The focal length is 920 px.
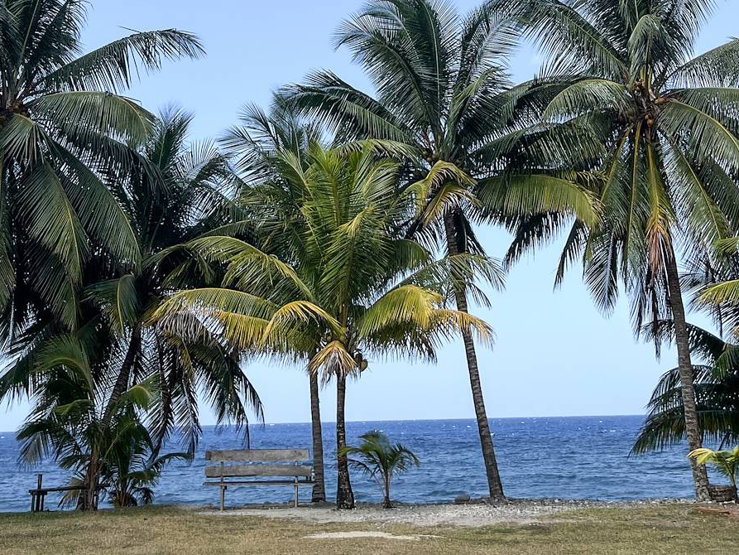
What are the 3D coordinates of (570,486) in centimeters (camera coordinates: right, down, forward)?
(796, 828, 3670)

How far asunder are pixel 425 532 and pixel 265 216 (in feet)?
20.9

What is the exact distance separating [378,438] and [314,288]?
8.37 ft

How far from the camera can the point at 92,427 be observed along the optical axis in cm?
1490

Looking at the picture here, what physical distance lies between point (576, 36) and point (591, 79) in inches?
33.2

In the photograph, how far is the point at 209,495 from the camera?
35511 millimetres

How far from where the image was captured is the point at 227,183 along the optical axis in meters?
19.5

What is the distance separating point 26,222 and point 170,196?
3033 mm

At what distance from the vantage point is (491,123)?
17330mm

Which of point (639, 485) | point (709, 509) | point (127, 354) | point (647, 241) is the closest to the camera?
point (709, 509)

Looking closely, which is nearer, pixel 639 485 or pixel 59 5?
pixel 59 5

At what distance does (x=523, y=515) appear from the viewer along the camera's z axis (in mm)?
12909

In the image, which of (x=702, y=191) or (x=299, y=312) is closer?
(x=299, y=312)

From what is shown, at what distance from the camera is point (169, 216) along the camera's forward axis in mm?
19004

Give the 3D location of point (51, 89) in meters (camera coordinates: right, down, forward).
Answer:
(-5.90, -3.48, 16.89)

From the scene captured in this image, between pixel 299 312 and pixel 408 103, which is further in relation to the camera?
pixel 408 103

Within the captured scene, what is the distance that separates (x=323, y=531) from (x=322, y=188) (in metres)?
5.26

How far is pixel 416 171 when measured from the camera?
1746 cm

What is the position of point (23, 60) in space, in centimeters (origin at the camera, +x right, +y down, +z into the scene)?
(-626, -392, 1645)

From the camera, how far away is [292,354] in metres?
14.2

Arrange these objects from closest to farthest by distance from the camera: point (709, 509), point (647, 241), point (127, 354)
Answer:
point (709, 509) < point (647, 241) < point (127, 354)

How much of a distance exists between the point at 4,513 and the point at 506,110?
10.9 meters

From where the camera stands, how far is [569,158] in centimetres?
1719
